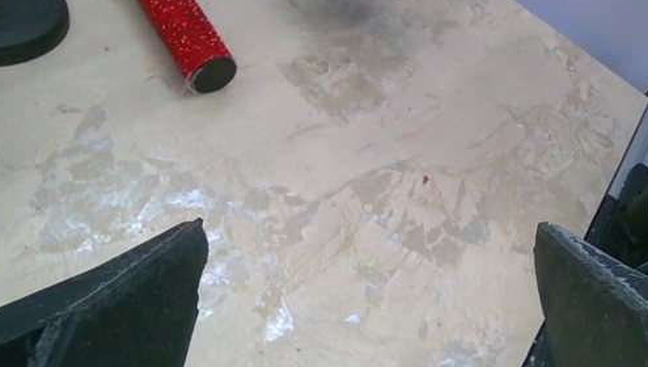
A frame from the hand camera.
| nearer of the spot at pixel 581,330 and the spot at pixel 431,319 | The spot at pixel 581,330. |
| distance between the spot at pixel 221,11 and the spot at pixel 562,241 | 45 cm. |
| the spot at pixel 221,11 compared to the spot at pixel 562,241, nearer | The spot at pixel 562,241. |
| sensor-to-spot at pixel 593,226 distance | 49 cm. |
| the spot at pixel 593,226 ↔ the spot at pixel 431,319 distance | 21 cm. |
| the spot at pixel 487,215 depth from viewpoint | 46 cm. |
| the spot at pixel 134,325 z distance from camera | 11 cm. |
